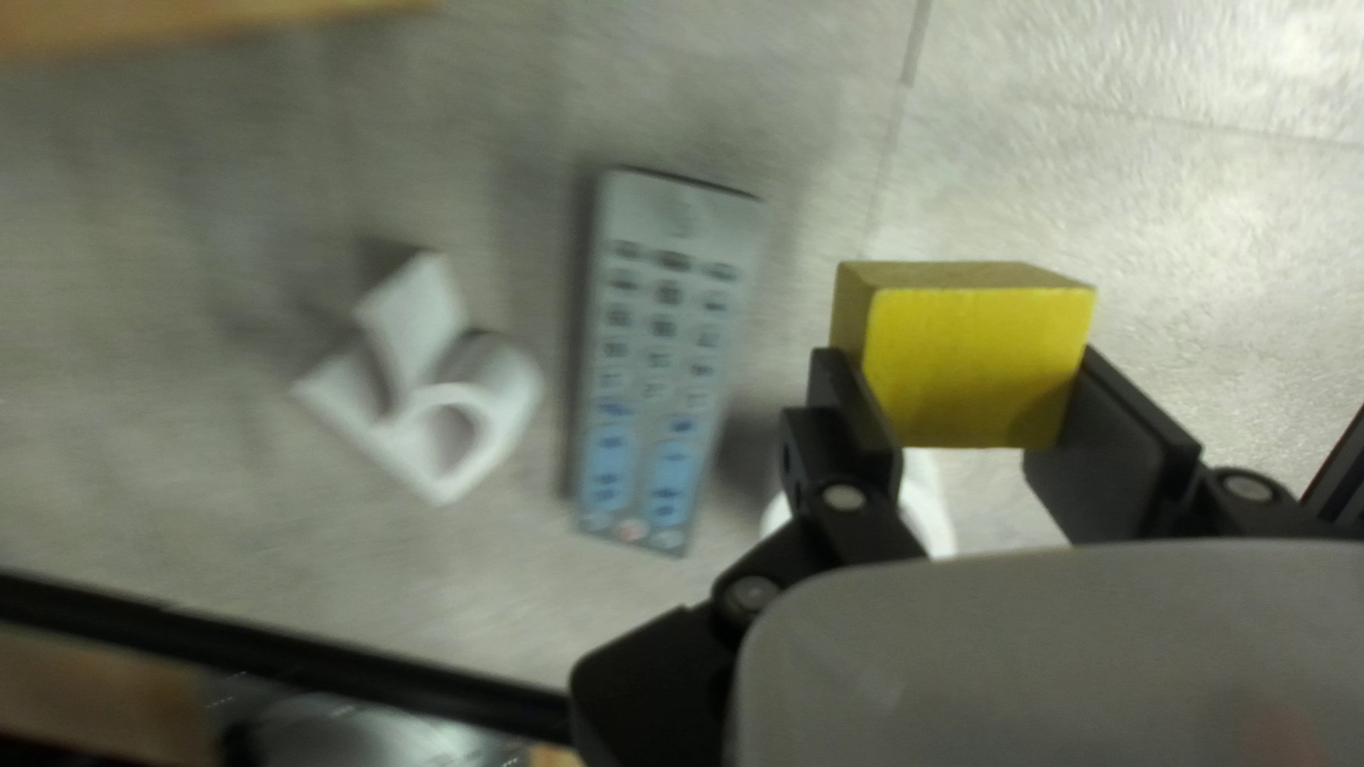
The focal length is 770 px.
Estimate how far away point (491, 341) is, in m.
0.282
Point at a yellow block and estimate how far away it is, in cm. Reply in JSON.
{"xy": [959, 331], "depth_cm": 13.7}
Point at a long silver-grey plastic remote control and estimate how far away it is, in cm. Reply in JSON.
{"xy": [679, 230], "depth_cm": 22.5}
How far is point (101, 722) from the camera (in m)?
0.467
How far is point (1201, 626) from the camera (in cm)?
7.7
